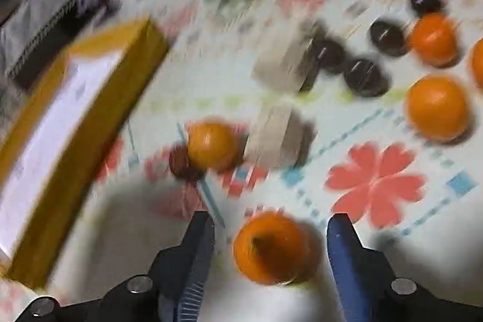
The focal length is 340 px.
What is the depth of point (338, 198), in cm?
18.0
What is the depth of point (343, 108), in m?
0.216
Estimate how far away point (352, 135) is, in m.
0.201
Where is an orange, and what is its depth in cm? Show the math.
Position in the image: (272, 248)
Endpoints: (254, 282), (291, 219)
Span in pixels = √((291 − 254)² + (282 − 219)²) = 73 px
True span ≈ 3.4 cm
Distance from the camera = focal length × true span / span in pixels = 340 × 3.4 / 73 = 15.8 cm
